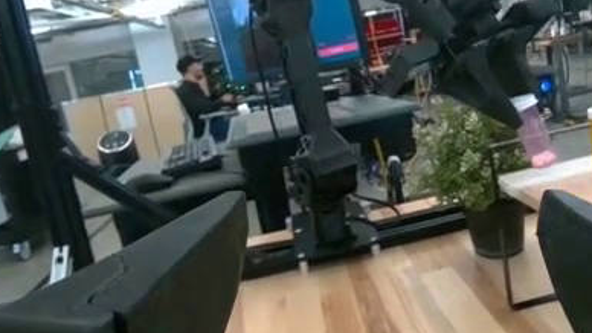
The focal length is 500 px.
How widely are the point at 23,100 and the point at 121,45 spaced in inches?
172.44

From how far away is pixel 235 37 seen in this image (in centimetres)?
138.4

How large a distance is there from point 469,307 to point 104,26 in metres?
4.840

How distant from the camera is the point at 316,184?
0.710 meters

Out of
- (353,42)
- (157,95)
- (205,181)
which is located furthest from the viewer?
(157,95)

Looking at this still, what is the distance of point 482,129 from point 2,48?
2.057 ft

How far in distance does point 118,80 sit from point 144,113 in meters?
0.919

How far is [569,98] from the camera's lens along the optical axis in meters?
4.480

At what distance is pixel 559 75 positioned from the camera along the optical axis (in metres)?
4.444

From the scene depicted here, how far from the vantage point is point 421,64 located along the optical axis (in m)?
0.397

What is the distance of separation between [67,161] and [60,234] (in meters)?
0.104

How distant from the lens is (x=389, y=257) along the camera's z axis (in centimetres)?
71.7

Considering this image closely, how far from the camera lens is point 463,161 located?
0.564 meters

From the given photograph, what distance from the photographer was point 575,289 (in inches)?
3.42

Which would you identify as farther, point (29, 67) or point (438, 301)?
point (29, 67)

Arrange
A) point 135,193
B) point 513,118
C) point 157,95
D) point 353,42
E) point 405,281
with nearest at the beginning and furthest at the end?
point 513,118, point 405,281, point 135,193, point 353,42, point 157,95

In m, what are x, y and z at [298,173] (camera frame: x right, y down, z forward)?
(0.005, 0.009, 0.744)

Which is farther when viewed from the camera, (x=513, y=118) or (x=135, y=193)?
(x=135, y=193)

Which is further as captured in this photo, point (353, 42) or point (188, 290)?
point (353, 42)

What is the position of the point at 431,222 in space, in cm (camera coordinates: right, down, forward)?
(21.2, 8.7, 76.2)

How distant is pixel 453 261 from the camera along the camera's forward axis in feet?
2.146

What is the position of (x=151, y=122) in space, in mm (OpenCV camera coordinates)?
(-1134, -354, 4040)

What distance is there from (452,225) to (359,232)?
14.5 centimetres
